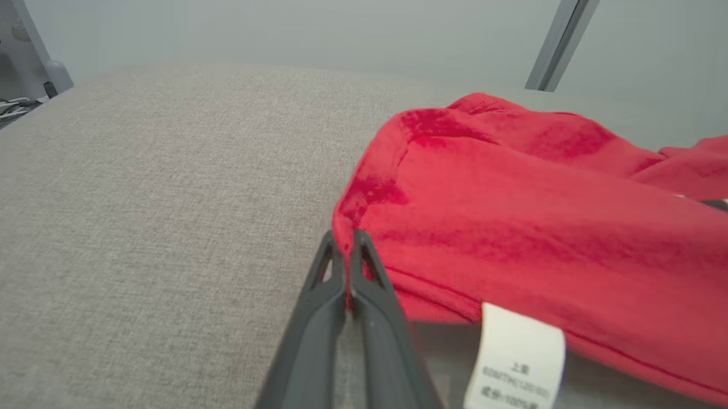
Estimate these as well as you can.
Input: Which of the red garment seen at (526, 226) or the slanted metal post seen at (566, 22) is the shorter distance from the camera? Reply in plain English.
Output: The red garment seen at (526, 226) and the slanted metal post seen at (566, 22) differ in depth, and the closer of them is the red garment.
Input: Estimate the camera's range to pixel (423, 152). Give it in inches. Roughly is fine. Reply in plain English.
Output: Pixel (423, 152) is at a depth of 7 in.
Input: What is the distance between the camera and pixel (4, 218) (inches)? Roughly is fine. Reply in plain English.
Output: From the lens, pixel (4, 218) is about 7 in away.
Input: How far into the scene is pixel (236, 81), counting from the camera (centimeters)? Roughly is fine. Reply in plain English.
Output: The camera is separated from pixel (236, 81) by 31 cm.
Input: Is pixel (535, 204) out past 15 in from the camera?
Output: Nope
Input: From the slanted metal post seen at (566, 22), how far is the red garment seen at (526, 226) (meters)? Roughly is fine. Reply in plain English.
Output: The direct distance between the slanted metal post seen at (566, 22) and the red garment seen at (526, 226) works out to 0.62 m.
